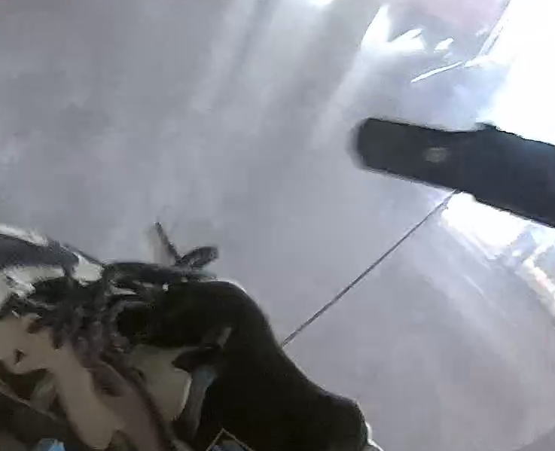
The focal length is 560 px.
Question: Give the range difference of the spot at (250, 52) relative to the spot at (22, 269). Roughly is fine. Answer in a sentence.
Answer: The spot at (250, 52) sits 36 centimeters further back.

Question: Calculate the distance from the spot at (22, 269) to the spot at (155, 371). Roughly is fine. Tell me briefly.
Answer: Looks like 8 centimeters.

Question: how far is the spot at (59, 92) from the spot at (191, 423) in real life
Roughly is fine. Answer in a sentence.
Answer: My estimate is 33 centimeters.

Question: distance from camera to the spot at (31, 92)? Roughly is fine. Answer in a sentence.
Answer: It's about 41 centimeters away.

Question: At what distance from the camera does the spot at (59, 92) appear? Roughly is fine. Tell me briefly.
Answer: 42 centimeters, roughly.

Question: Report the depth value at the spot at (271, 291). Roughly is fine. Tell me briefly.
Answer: 37 centimeters, roughly.

